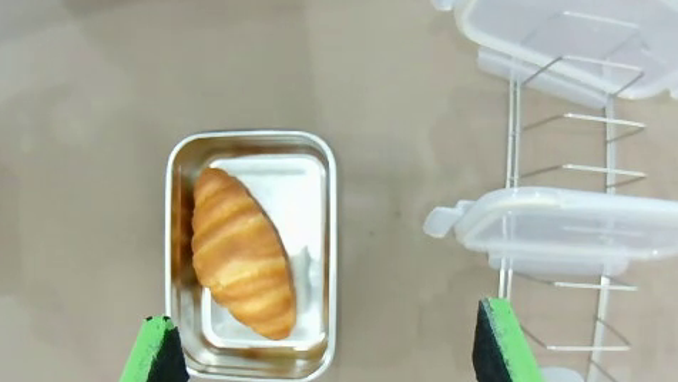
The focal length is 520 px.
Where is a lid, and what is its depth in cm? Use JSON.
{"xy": [580, 2], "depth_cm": 29.7}
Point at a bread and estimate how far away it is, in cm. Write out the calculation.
Position in the image: (241, 262)
Endpoints: (207, 168), (266, 336)
Apparent span = √((266 - 207)² + (336 - 168)²) = 178 px
True span ≈ 14.1 cm
Distance from the camera = focal length × true span / apparent span = 520 × 14.1 / 178 = 41.2 cm
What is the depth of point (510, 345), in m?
0.109
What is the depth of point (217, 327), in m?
0.424
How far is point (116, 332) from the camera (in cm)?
43.9
